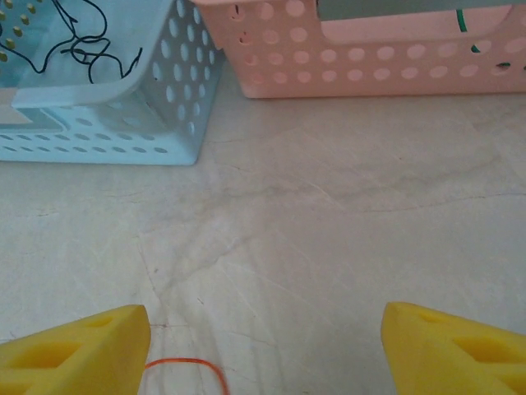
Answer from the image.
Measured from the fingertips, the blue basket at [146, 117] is 11.3 centimeters away.
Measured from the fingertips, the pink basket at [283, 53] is 13.9 centimeters away.
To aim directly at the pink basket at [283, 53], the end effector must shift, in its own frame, up.
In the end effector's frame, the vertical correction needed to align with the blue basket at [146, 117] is 3.9 centimeters up.
